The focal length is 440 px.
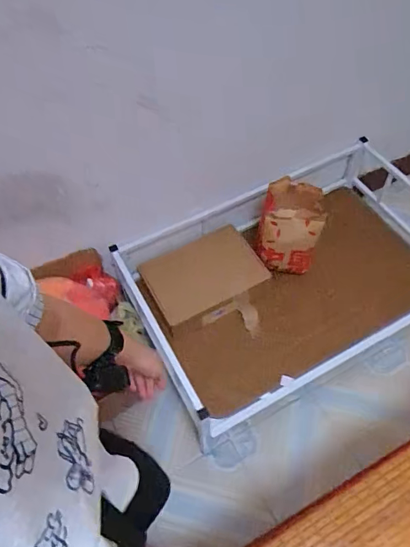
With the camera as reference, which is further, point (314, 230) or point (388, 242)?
point (388, 242)

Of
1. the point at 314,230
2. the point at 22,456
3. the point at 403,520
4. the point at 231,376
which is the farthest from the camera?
the point at 231,376

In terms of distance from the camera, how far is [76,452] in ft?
1.215

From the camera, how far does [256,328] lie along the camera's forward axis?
1.310 meters

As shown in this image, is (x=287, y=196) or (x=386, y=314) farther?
(x=386, y=314)

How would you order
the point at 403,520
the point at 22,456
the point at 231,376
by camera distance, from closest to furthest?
the point at 22,456 → the point at 403,520 → the point at 231,376

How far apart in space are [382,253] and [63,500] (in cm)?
128.0

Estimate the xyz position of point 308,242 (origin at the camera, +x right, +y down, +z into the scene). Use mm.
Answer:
(290, -86, 1222)

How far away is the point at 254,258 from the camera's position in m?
1.676

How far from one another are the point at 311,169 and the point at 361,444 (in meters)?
0.830

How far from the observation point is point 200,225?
51.56 inches

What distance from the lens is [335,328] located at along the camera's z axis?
1.340 m

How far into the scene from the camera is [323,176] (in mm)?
1426

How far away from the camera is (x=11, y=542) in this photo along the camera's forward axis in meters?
0.280

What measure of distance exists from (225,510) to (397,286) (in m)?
0.833

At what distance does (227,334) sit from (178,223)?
0.362 metres

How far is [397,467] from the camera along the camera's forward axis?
811 millimetres

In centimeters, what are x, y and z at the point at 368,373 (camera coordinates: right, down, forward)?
(51.2, 31.1, 135.9)

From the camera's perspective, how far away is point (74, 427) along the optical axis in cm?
38.8

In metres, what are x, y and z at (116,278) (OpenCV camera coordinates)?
(-0.259, 0.015, 1.272)

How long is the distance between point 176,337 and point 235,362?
0.193 metres

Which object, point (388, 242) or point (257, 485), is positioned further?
point (388, 242)

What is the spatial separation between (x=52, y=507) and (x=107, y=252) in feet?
3.238
